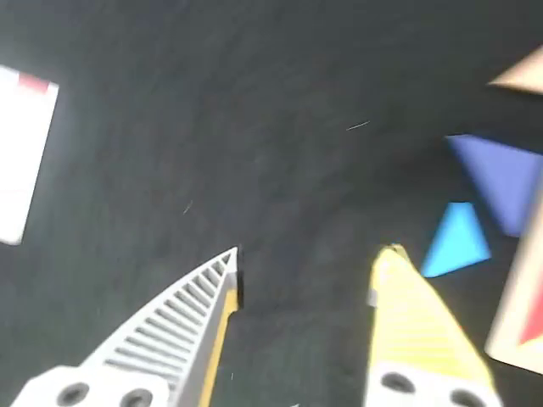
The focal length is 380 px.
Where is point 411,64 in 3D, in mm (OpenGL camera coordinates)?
(82, 73, -212)

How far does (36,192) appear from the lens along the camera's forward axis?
0.778 ft

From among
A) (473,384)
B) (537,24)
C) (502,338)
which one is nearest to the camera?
(473,384)

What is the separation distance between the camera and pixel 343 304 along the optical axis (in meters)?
0.235

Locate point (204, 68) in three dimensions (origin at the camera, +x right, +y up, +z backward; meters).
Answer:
(-0.033, 0.074, -0.219)

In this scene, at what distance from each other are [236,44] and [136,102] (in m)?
0.066

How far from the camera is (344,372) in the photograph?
24.3 centimetres

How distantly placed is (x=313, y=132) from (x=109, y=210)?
13.1 centimetres

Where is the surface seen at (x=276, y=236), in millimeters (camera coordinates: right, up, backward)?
(8, -23, -232)

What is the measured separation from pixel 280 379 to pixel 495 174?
178mm

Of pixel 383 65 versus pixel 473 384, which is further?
pixel 383 65

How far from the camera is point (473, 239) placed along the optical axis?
22.3 centimetres

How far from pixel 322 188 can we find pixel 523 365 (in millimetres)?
164

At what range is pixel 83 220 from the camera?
0.238m

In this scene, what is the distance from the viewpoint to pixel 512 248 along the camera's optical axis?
0.224 metres

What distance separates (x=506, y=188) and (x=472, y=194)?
1.9cm

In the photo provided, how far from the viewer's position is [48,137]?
0.231m

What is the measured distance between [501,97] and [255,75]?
135mm

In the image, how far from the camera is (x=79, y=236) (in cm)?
24.0

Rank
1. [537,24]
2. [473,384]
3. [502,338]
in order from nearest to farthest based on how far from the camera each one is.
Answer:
[473,384] → [537,24] → [502,338]

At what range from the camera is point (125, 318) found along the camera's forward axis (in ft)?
0.811

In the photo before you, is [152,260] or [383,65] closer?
[383,65]

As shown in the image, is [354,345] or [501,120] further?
[354,345]
